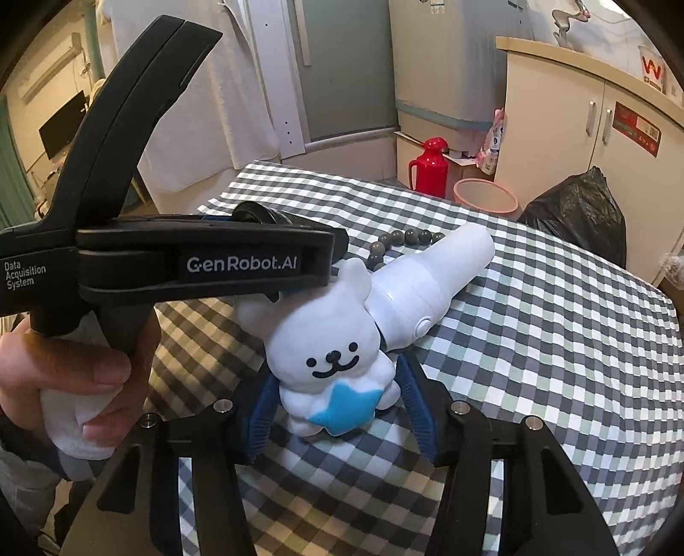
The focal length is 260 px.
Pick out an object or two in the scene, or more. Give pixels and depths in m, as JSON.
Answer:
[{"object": "white bear figurine", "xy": [329, 347], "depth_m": 0.091}]

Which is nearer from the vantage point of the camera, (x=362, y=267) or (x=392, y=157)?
(x=362, y=267)

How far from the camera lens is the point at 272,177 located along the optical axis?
0.302m

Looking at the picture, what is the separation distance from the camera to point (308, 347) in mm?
90

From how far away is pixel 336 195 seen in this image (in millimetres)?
260

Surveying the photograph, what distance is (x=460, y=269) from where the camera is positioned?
14.1cm

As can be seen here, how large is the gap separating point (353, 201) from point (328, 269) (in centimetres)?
18.3

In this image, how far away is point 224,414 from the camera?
71 mm

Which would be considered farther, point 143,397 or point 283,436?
point 283,436

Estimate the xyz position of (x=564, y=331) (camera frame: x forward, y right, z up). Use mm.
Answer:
(134, 156, -31)

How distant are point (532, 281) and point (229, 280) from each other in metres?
0.202

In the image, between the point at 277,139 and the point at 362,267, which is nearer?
the point at 362,267

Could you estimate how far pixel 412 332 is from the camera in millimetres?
121

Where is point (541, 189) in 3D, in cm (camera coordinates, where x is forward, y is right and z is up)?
(62.5, 63.7, 31.2)

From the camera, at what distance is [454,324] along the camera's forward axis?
0.152m

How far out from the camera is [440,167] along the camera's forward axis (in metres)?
0.811

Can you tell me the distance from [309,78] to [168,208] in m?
0.842

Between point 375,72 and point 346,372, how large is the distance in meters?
1.298
